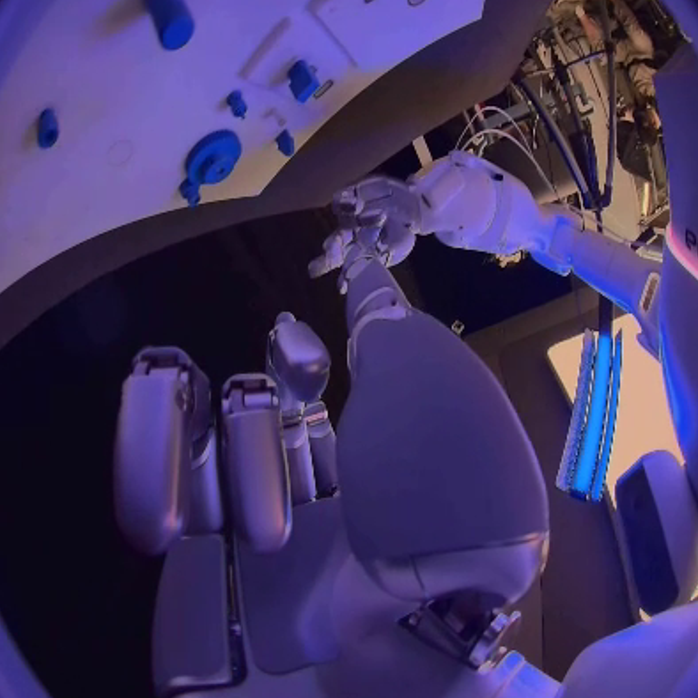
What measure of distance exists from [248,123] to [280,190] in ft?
0.78

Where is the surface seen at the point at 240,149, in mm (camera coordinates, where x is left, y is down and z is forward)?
(115, -168, 205)

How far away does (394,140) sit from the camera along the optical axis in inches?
19.34

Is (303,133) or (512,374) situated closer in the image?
(303,133)

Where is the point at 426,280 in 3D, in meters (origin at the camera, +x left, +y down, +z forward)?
(-0.897, -0.643, 2.660)

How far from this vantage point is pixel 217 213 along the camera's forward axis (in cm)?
32.8

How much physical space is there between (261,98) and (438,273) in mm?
2762

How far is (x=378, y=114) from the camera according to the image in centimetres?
32.2

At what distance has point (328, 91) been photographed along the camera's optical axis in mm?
202

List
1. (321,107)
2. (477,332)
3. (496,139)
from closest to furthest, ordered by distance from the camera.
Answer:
(321,107) → (496,139) → (477,332)

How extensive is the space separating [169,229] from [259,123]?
6.82 inches

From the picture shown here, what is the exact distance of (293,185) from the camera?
0.43 meters

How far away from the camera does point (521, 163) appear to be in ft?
3.10

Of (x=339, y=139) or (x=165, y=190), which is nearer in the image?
(x=165, y=190)

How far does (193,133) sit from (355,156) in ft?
1.32

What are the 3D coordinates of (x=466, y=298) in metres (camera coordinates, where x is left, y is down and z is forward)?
(-1.440, -0.504, 2.691)

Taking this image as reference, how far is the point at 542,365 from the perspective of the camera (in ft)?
5.91

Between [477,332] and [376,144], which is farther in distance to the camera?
[477,332]

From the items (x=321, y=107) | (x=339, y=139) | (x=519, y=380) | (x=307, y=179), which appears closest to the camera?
(x=321, y=107)

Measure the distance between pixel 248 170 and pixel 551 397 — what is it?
2.23 meters

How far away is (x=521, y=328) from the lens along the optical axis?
2372 millimetres

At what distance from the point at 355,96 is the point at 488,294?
9.691 feet

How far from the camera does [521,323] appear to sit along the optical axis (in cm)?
244.1
